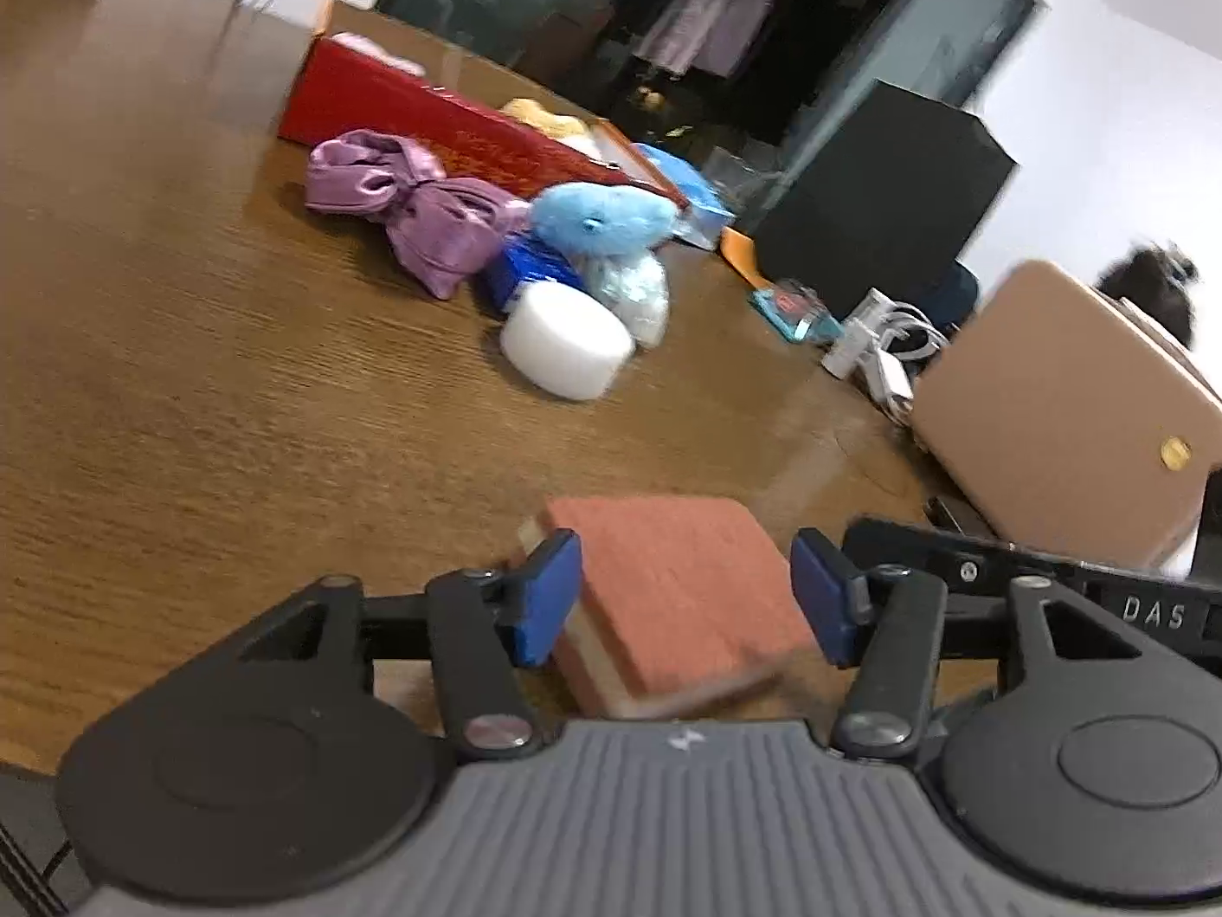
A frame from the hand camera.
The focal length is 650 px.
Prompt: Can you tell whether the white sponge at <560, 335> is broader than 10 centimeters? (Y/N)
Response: N.

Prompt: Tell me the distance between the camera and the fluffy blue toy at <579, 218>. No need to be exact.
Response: 34 centimeters.

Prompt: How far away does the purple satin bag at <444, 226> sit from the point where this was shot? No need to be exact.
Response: 28 centimeters.

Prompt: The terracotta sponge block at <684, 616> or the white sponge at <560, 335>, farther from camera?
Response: The white sponge.

